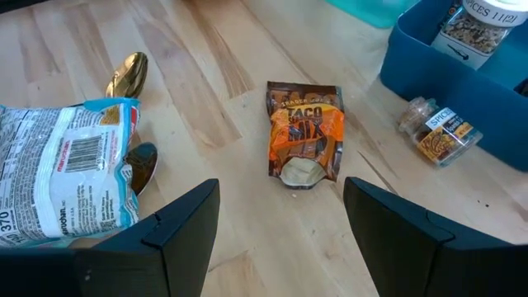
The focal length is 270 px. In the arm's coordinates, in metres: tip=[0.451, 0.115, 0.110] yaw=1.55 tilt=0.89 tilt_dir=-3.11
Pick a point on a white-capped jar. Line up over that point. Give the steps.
White-capped jar: pixel (477, 28)
Spot straight below the gripper: (288, 246)
Gap right in the image ≈ 0.148 m
Gap up in the image ≈ 0.139 m
Image right, in the arm's axes = (cos(yaw), sin(yaw)) = (cos(1.55), sin(1.55)) = (0.021, 1.000)
Image up, in the arm's axes = (-sin(yaw), cos(yaw)) = (-1.000, 0.021)
Move = gap right × image right + gap up × image up = 0.148 × (0.021, 1.000) + 0.139 × (-1.000, 0.021) = (-0.136, 0.151) m
Goal = tip + move = (0.451, 0.115) + (-0.136, 0.151) = (0.315, 0.266) m
Length of the move = √((-0.136)² + 0.151²) = 0.203 m
Lined up before the move (within 0.02 m)? 0.203 ≥ 0.02, so no
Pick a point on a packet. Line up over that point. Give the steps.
Packet: pixel (305, 106)
Spot straight below the gripper: (288, 246)
Gap right in the image ≈ 0.023 m
Gap up in the image ≈ 0.134 m
Image right, in the arm's axes = (cos(yaw), sin(yaw)) = (cos(1.55), sin(1.55)) = (0.021, 1.000)
Image up, in the arm's axes = (-sin(yaw), cos(yaw)) = (-1.000, 0.021)
Move = gap right × image right + gap up × image up = 0.023 × (0.021, 1.000) + 0.134 × (-1.000, 0.021) = (-0.134, 0.026) m
Goal = tip + move = (0.451, 0.115) + (-0.134, 0.026) = (0.317, 0.141) m
Length of the move = √((-0.134)² + 0.026²) = 0.136 m
Lined up before the move (within 0.02 m)? 0.136 ≥ 0.02, so no
